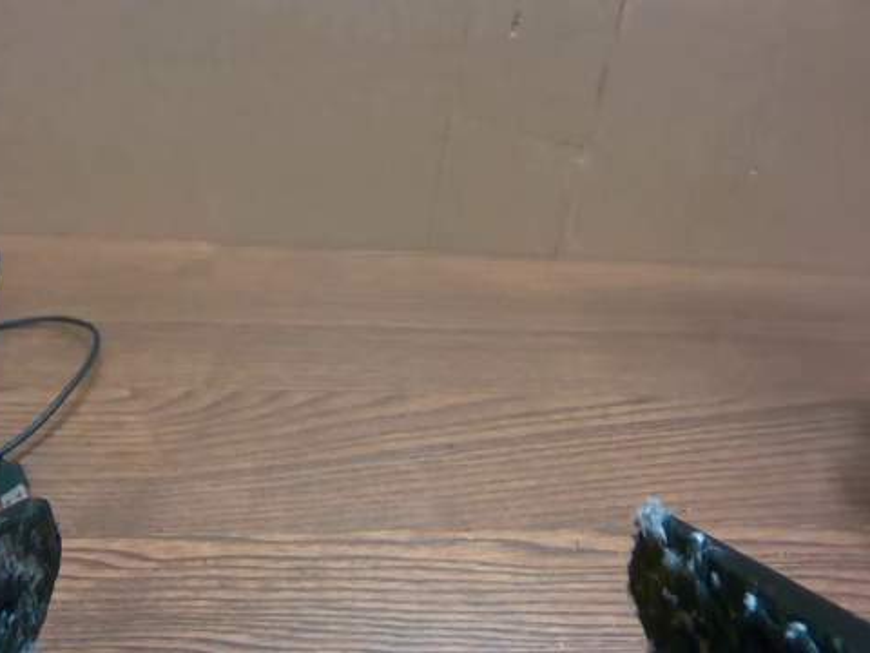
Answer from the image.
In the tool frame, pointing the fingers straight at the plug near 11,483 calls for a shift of 17.4 cm left and 13.0 cm down.
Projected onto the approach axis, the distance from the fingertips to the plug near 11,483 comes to 16.2 cm.
